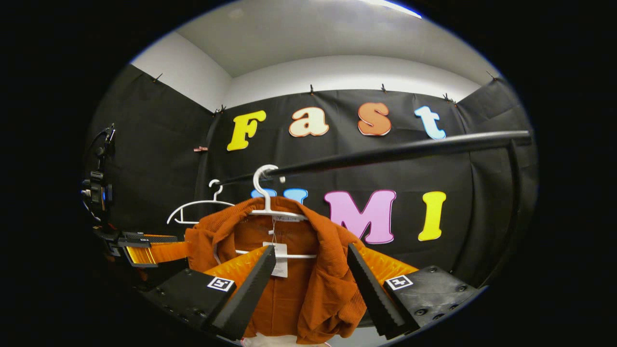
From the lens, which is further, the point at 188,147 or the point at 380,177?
the point at 188,147

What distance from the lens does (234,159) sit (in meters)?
0.849

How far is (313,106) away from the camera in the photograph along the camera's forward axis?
33.02 inches

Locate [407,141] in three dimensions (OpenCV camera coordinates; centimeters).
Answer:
(50.8, -21.0, 66.1)

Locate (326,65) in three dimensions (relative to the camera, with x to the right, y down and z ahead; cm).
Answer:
(20.6, -153.3, 137.9)

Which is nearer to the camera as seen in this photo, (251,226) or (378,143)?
(251,226)

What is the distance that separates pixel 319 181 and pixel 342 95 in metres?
0.640

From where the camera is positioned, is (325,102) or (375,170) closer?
(375,170)

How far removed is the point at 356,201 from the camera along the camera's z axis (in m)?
0.640

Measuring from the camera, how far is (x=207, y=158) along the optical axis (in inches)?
35.62

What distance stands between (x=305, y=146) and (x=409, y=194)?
0.570 metres

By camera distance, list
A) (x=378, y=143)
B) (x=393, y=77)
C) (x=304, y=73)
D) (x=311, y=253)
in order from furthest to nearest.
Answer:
1. (x=304, y=73)
2. (x=393, y=77)
3. (x=378, y=143)
4. (x=311, y=253)

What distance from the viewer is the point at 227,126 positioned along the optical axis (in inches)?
37.22

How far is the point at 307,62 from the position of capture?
4.832ft

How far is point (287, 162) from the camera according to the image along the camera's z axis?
0.767 meters

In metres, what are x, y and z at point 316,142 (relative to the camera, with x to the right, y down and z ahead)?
(0.036, -0.202, 0.766)

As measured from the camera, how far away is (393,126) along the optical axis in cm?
70.0

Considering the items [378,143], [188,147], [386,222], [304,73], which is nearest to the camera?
[386,222]

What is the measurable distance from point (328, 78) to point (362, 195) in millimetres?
1431

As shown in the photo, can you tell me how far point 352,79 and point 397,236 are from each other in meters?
1.587

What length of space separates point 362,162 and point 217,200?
3.072 feet

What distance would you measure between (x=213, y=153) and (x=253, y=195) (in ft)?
1.621

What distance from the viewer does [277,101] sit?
0.910 meters
